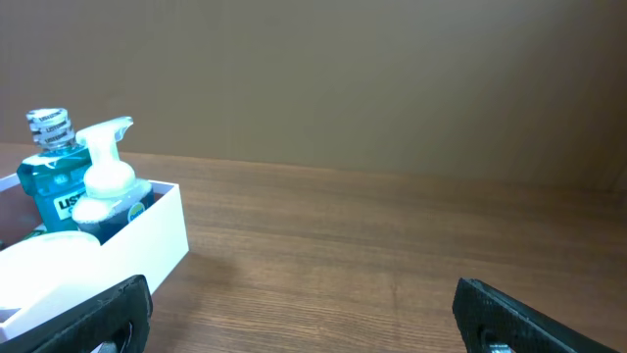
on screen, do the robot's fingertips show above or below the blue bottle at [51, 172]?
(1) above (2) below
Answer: (2) below
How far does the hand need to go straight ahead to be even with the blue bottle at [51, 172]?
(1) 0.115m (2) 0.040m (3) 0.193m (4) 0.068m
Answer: (3) 0.193m
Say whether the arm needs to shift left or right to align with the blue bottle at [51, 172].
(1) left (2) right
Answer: (1) left
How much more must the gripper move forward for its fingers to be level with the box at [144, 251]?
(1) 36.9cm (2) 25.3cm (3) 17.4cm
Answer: (3) 17.4cm
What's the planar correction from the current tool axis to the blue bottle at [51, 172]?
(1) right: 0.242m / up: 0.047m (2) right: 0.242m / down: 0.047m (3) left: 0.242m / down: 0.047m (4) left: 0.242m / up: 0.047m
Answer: (3) left: 0.242m / down: 0.047m
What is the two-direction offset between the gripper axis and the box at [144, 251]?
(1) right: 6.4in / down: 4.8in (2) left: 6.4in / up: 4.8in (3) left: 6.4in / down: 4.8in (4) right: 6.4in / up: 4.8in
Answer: (3) left: 6.4in / down: 4.8in
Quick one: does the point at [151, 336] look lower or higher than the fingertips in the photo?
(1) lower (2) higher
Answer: (1) lower
